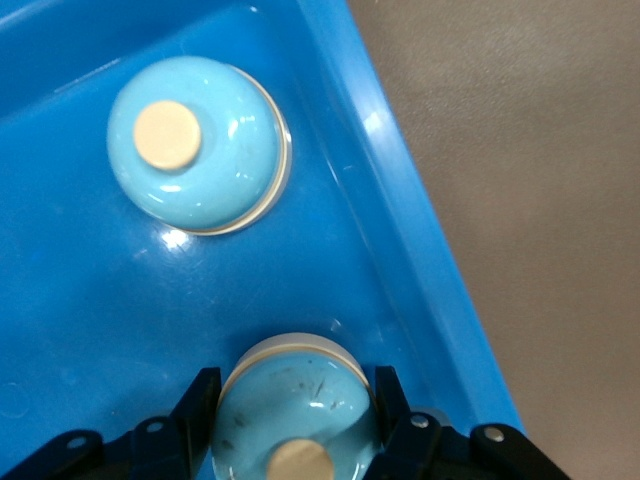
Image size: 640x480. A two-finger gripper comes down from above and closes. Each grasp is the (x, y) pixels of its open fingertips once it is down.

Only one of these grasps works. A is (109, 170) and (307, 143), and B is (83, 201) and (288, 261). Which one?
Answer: A

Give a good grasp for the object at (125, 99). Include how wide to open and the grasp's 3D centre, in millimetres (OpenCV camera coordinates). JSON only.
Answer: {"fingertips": [[173, 256], [246, 38]], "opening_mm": 84, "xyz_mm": [-42, -33, 141]}

